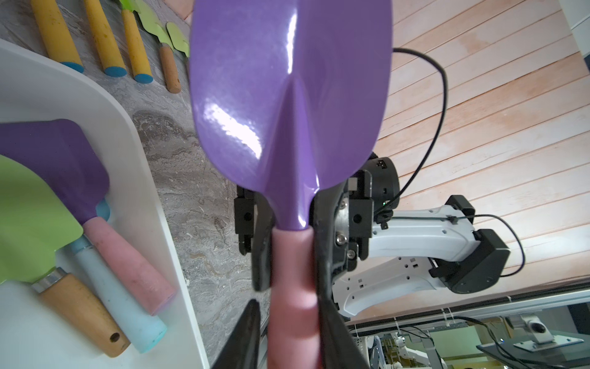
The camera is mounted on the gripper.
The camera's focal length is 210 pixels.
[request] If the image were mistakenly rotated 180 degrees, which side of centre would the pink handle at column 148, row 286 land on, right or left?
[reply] right
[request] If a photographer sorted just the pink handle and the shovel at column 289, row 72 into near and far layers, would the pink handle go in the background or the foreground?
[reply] the background
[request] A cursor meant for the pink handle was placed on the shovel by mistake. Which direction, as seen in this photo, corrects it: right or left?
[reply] left
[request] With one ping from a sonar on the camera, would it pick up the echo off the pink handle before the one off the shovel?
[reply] no
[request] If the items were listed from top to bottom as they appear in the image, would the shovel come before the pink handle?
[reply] yes
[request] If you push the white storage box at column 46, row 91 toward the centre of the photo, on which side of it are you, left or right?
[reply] left
